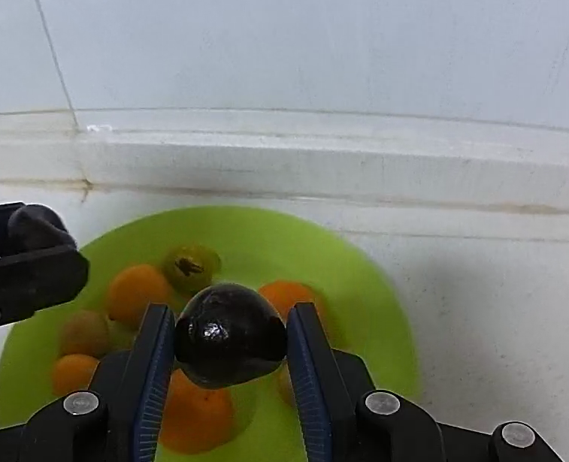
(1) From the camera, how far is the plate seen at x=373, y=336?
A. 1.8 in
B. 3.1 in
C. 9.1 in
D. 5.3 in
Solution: C. 9.1 in
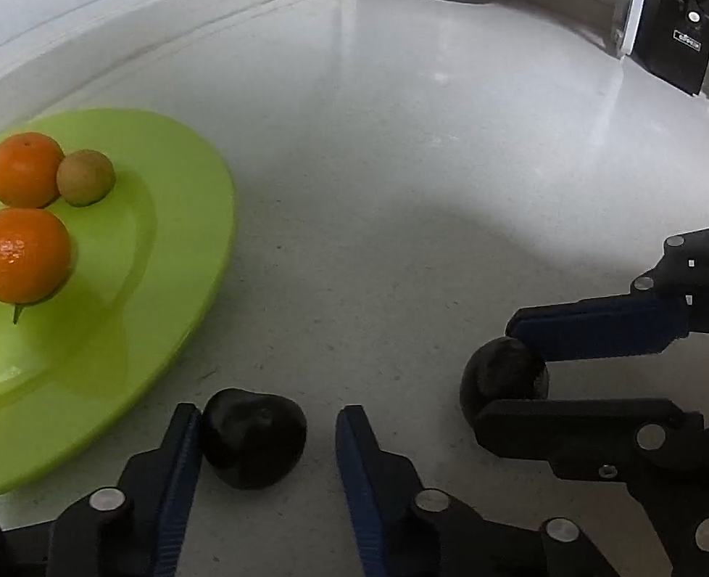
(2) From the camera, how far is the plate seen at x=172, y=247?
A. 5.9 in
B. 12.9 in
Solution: A. 5.9 in
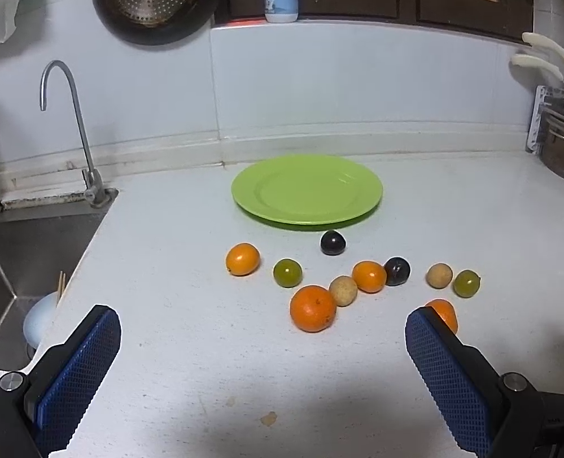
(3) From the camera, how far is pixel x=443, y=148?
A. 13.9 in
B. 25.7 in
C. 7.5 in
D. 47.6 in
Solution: B. 25.7 in
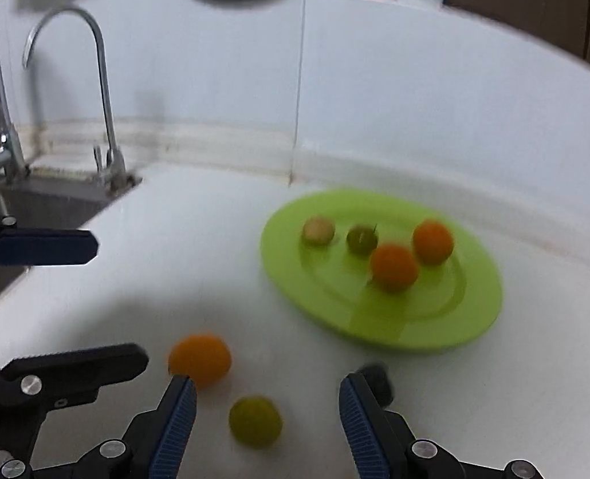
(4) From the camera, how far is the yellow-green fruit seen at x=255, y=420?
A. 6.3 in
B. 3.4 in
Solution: A. 6.3 in
